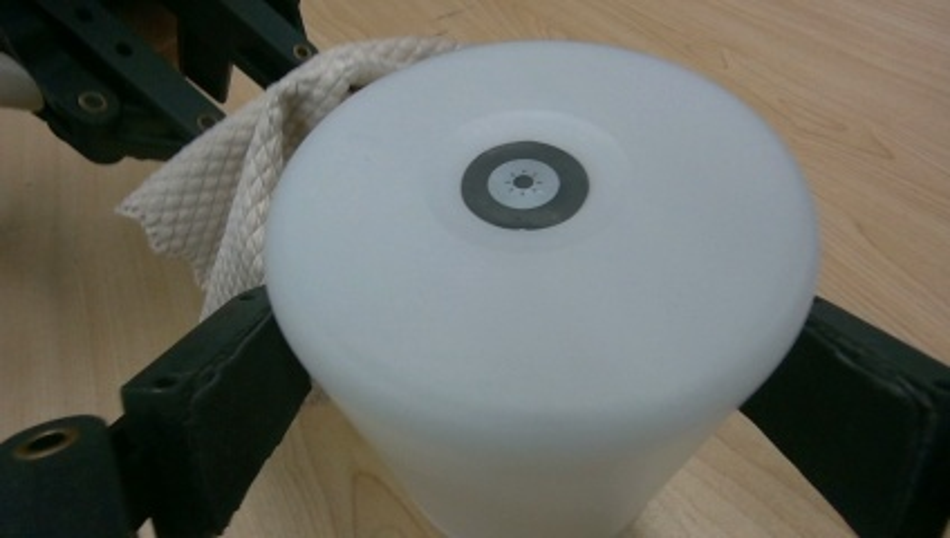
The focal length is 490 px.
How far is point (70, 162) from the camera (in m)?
0.29
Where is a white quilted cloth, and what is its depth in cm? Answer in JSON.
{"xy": [200, 205], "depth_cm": 12.7}
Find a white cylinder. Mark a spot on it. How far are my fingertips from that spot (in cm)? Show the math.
Where the fingertips would meet: pixel (512, 297), depth ≈ 11.2 cm
White cylinder: pixel (543, 252), depth ≈ 6.1 cm
Ahead = object depth - fingertip depth = 6.1 - 11.2 = -5.1 cm
Right of the fingertips ≈ 0.0 cm
Down from the fingertips ≈ -0.9 cm
Straight-line distance = √(ahead² + right² + down²) = √((-5.1)² + 0.0² + (-0.9)²) = 5.2 cm
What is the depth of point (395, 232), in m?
0.07
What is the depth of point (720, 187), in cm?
6.6
